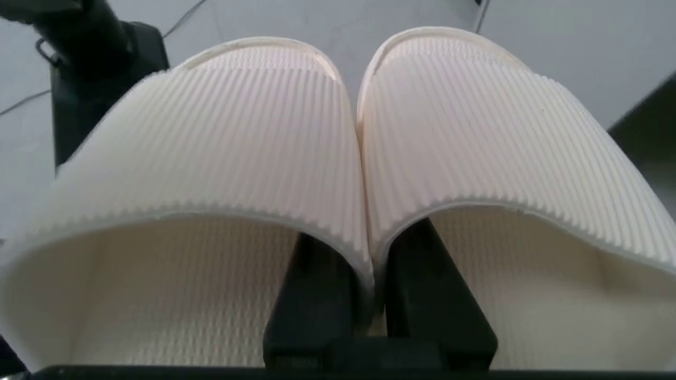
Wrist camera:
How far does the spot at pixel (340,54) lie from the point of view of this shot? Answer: 804 mm.
